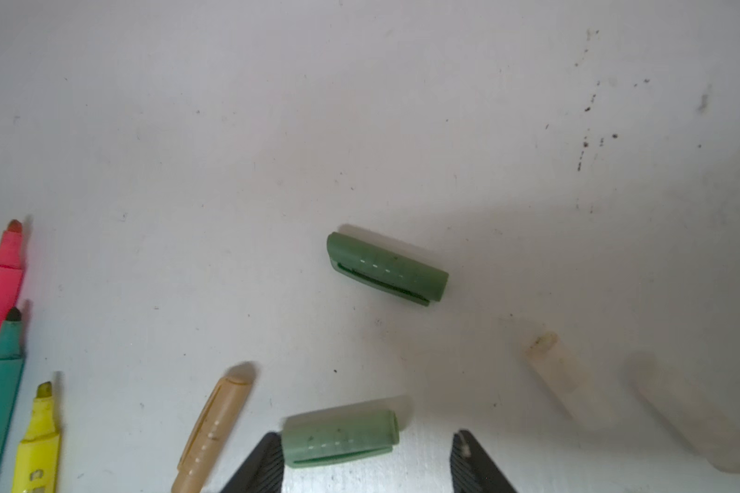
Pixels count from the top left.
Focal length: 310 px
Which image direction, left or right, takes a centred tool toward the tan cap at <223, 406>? left
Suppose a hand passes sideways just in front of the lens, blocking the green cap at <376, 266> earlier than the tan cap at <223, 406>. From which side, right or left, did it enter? right
